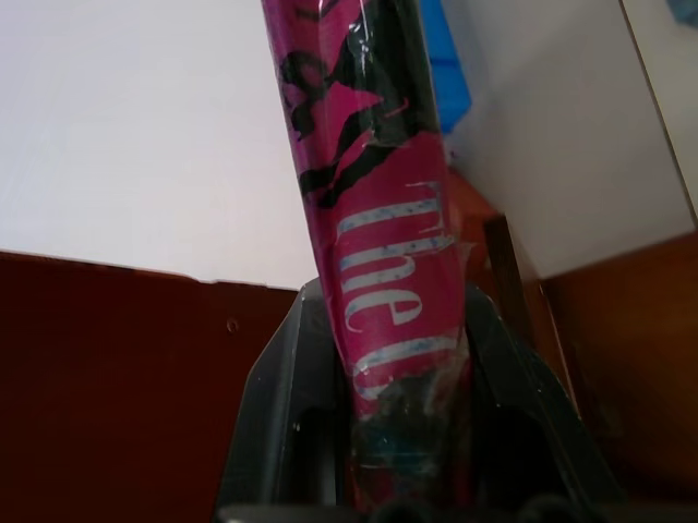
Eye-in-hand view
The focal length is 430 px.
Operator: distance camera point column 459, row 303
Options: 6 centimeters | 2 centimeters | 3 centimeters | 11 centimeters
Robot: 6 centimeters
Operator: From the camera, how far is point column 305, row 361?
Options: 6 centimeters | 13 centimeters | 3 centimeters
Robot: 6 centimeters
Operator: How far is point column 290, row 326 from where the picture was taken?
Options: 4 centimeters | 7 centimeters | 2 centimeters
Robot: 7 centimeters
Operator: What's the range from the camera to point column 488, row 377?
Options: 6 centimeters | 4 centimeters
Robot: 6 centimeters
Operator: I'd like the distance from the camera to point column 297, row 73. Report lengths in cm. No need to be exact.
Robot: 6 centimeters.
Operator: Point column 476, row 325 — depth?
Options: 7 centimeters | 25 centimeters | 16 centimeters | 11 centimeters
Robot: 7 centimeters
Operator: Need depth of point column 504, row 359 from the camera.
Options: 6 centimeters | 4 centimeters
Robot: 6 centimeters
